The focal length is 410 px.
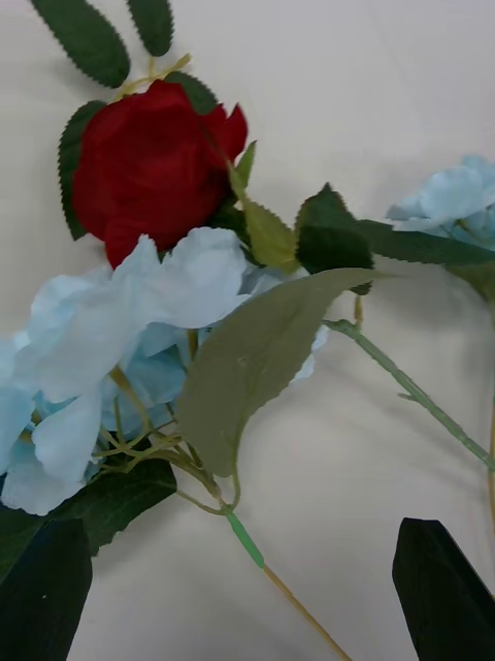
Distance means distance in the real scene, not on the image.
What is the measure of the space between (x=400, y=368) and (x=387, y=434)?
0.044 m

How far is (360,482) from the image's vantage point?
23.0 cm

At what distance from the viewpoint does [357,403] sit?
24.2cm

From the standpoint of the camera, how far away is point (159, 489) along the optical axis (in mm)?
169

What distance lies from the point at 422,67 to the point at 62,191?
32.1 cm

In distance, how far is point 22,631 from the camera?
7.4cm

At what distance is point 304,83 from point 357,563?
1.038 ft

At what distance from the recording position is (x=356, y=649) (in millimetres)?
207

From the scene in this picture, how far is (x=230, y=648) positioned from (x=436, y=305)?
9.37 inches

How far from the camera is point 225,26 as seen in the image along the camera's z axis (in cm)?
28.0

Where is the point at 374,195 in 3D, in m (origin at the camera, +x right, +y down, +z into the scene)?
(0.092, -0.096, 0.287)

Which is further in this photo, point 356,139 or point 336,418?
point 356,139

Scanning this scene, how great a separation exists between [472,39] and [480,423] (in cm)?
35.8

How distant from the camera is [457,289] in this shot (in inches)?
11.51

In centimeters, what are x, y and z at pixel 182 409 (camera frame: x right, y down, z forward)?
(-2.2, 2.7, 13.9)

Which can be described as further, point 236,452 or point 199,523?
point 199,523

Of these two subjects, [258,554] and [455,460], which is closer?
[258,554]

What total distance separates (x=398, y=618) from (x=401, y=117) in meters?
0.344

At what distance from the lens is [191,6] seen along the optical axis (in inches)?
10.80

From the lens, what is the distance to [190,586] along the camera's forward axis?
189 millimetres

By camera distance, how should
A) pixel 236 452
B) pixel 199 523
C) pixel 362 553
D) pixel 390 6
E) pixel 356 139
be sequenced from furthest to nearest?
pixel 390 6, pixel 356 139, pixel 362 553, pixel 199 523, pixel 236 452

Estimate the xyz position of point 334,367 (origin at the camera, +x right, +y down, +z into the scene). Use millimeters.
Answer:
(54, 22, 243)

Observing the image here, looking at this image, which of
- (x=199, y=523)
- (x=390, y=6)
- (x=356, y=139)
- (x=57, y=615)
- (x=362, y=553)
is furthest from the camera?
(x=390, y=6)
